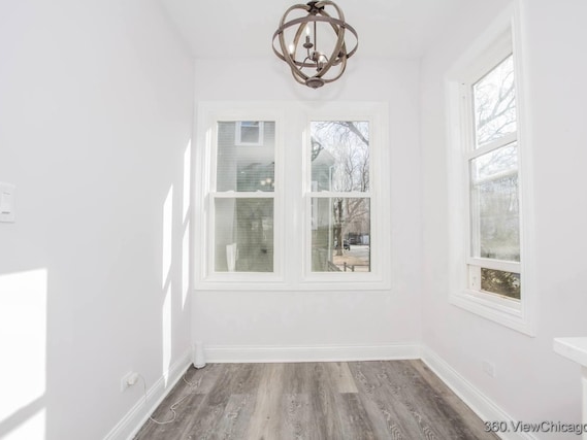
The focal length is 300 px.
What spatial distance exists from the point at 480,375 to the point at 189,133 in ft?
9.89

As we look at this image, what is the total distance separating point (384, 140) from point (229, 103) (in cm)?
155

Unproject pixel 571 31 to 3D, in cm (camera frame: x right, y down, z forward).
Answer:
(127, -86, 134)

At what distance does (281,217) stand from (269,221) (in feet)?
0.43

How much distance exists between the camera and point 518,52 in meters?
1.62

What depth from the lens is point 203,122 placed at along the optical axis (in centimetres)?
291

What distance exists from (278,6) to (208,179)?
1.58 meters

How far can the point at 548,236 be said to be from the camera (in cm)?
145

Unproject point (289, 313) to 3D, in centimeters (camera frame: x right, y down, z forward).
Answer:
(-4, 89, 283)

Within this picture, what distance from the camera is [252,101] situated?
292 cm

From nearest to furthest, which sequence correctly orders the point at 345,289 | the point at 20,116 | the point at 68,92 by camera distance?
the point at 20,116
the point at 68,92
the point at 345,289

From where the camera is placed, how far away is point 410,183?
2.88m

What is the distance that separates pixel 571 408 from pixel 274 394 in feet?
5.66

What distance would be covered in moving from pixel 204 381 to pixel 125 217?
1.51m

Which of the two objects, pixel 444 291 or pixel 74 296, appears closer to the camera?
pixel 74 296

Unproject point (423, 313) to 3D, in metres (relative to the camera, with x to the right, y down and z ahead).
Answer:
(1.24, 0.89, 2.81)

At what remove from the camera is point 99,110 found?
155cm

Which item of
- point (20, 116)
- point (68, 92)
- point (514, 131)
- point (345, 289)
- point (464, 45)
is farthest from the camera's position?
point (345, 289)

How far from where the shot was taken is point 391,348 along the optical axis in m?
2.80

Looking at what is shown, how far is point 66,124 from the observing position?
1333 mm

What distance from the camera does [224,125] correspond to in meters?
3.02

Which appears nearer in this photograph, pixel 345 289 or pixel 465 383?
pixel 465 383

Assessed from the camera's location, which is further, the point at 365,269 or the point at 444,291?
the point at 365,269
